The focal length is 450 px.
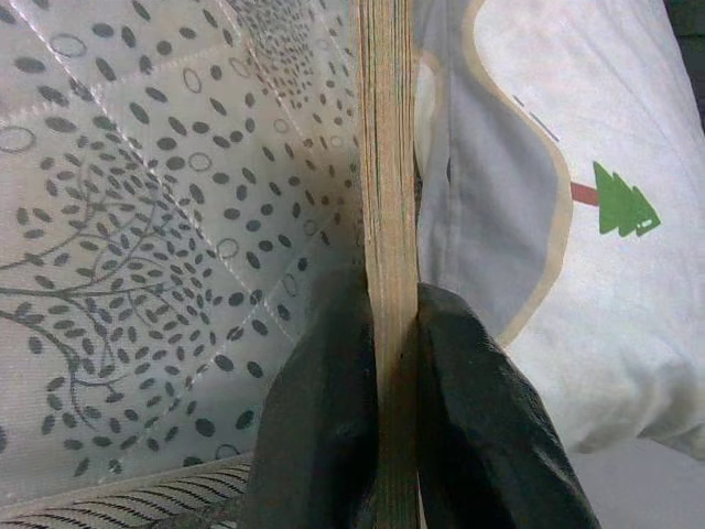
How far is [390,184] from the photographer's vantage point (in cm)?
8.4

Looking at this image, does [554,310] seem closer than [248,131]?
No

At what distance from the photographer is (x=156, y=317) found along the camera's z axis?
0.154 m

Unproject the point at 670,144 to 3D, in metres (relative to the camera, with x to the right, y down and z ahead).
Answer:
(0.188, -0.071, 0.267)

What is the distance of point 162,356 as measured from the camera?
152mm

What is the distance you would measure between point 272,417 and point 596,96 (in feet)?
0.920

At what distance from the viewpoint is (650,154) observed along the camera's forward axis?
261mm

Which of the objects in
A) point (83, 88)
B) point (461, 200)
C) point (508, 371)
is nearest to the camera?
point (508, 371)

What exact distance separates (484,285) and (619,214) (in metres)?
0.084

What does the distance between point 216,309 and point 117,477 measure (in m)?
0.063

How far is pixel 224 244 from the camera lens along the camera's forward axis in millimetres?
182

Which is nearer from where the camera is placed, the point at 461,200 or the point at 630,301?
the point at 630,301

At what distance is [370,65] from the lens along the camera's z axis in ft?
0.280

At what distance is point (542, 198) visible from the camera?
26.0 centimetres

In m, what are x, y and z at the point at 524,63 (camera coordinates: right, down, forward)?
(0.104, -0.123, 0.273)

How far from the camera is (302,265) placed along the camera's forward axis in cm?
21.3

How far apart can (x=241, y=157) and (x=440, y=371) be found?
0.164 meters
